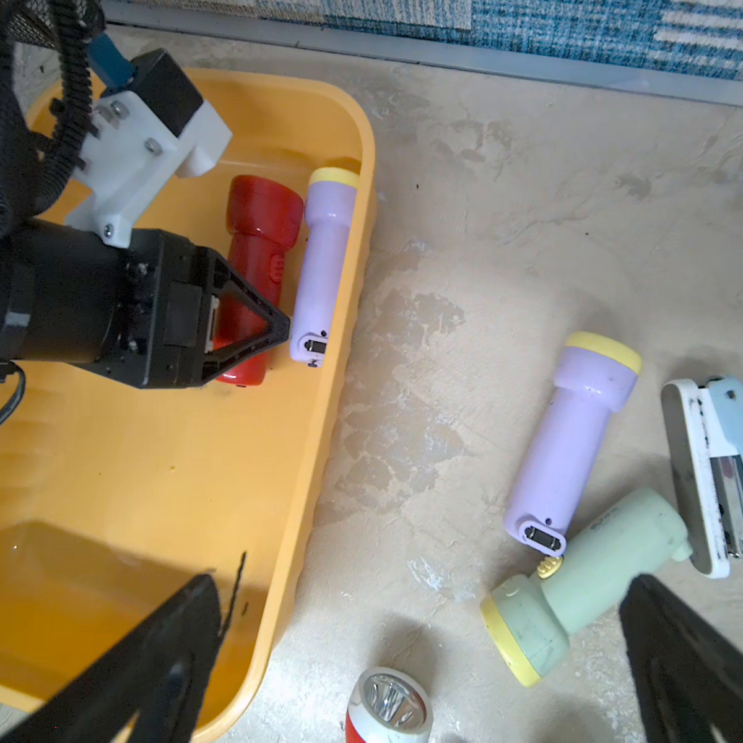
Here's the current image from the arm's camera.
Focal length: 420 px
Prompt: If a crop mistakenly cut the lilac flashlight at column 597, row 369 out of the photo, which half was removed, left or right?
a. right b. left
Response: a

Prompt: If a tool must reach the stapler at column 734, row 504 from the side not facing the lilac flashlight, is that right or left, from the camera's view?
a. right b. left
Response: a

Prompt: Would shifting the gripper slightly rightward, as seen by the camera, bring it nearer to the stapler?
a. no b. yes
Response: b

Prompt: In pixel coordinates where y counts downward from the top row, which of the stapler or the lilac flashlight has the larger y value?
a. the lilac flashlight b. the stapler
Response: b

